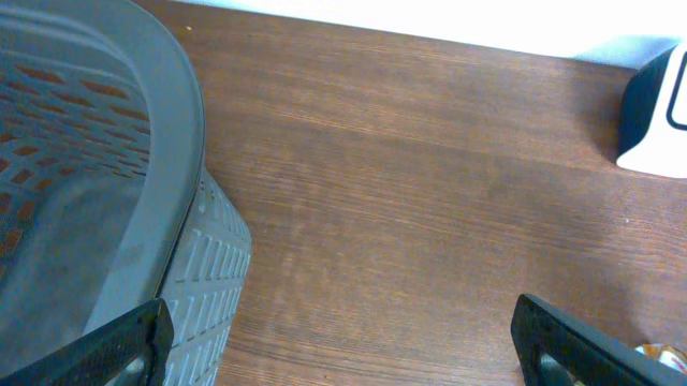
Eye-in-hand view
Query: How would you describe where the grey perforated plastic basket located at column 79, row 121 is, relative to the fingers, on all three gripper axes (metres)? Return JSON. Count right and down and forward as positive.
Result: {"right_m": -0.203, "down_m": -0.006, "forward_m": 0.191}
